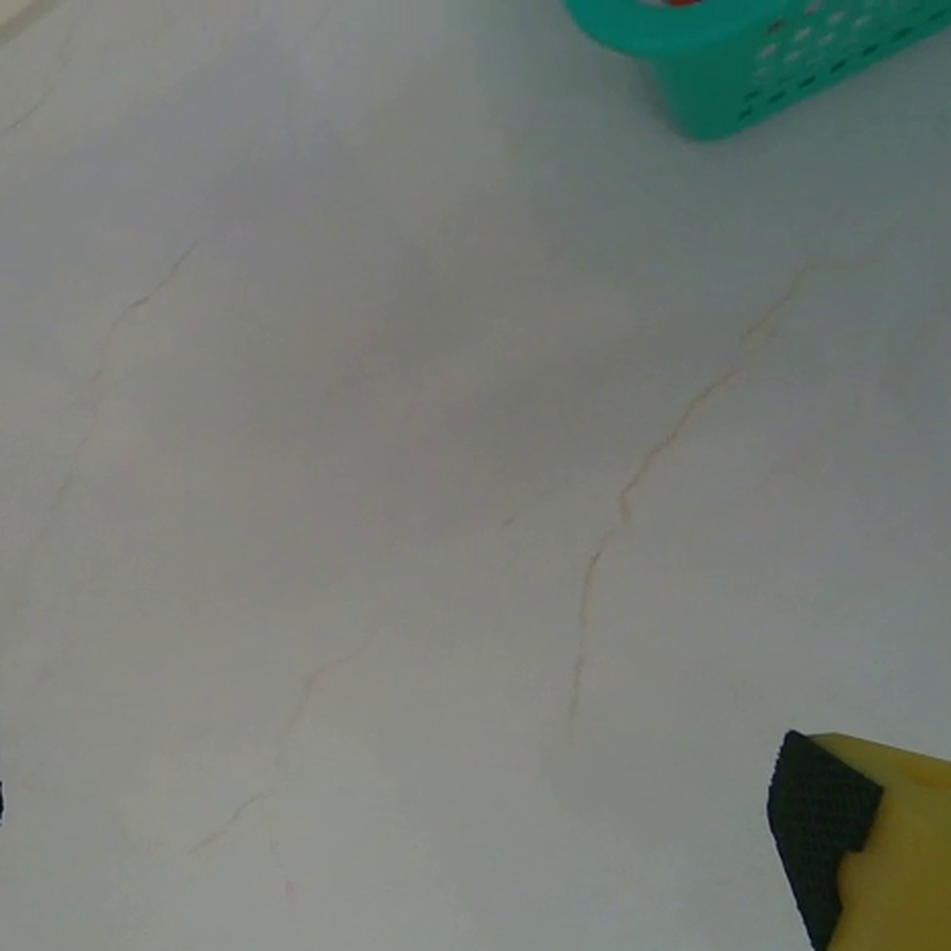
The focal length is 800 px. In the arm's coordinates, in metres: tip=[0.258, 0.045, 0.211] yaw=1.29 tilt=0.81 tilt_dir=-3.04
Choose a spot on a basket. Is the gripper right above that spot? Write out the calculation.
Basket: pixel (730, 61)
Going straight down, the gripper lands at: (592, 731)
Offset right in the image ≈ 0.064 m
Offset up in the image ≈ 0.209 m
Image right, in the arm's axes = (cos(yaw), sin(yaw)) = (cos(1.29), sin(1.29)) = (0.277, 0.961)
Image up, in the arm's axes = (-sin(yaw), cos(yaw)) = (-0.961, 0.277)
Move = offset right × image right + offset up × image up = 0.064 × (0.277, 0.961) + 0.209 × (-0.961, 0.277) = (-0.183, 0.119) m
New position = tip + move = (0.258, 0.045) + (-0.183, 0.119) = (0.075, 0.164) m
Length of the move = √((-0.183)² + 0.119²) = 0.218 m
Lined up (within 0.02 m)? 0.218 ≥ 0.02, so no
